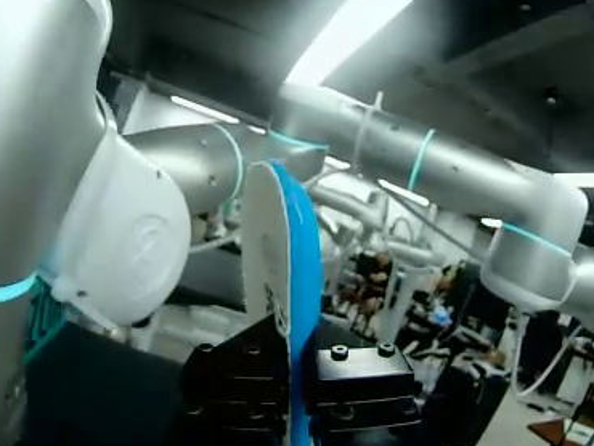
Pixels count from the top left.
estimated depth of pixel <326, 64>	2.22m.
additional distance pixel <492, 133> beyond pixel <376, 389>	3.26m.
straight-line distance pixel <207, 84> to pixel <492, 133>	3.73m.
pixel <437, 332>-to-pixel <207, 84> depth gap	2.17m.
Euclidean pixel <376, 389>–pixel <326, 64>	2.44m.
